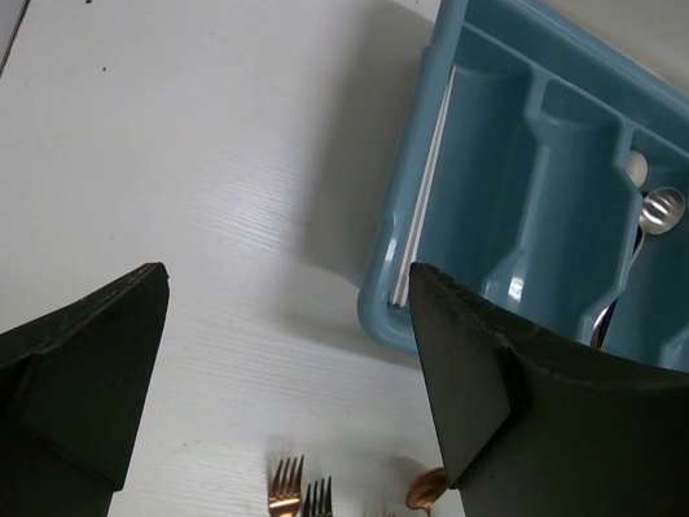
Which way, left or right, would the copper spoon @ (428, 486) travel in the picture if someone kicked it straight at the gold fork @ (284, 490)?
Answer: left
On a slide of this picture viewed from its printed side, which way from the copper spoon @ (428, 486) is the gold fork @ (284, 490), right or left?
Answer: left
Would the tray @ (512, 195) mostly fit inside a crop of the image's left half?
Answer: no
